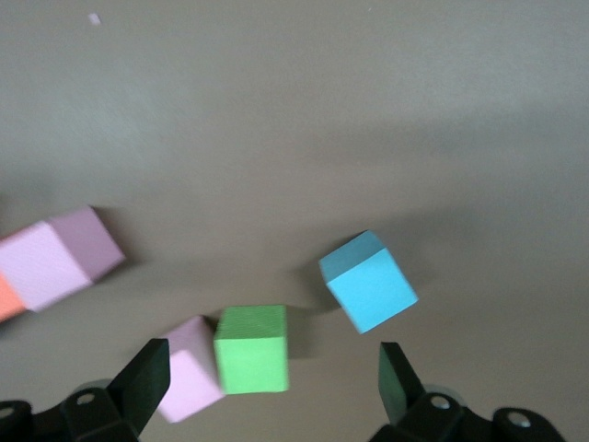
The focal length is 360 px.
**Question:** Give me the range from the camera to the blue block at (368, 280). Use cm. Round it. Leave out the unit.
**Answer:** 31

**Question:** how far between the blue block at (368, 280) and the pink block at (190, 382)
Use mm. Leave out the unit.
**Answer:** 189

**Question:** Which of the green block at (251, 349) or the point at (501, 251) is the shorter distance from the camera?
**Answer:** green block at (251, 349)

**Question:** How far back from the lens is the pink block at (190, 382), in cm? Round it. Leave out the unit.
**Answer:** 33

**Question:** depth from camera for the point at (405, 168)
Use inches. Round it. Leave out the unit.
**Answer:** 14

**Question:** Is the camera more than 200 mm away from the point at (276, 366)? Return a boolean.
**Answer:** True

